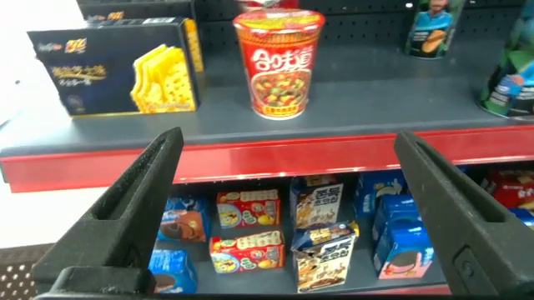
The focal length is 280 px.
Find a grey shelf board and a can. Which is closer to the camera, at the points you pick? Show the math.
Grey shelf board: pixel (382, 92), depth ≈ 37.8 cm
Can: pixel (430, 34), depth ≈ 44.3 cm
Depths: 37.8 < 44.3
Closer to the camera: grey shelf board
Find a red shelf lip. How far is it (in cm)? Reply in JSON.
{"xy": [318, 155], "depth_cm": 30.2}
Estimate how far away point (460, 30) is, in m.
0.53
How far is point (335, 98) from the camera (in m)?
0.36
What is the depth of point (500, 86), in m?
0.32
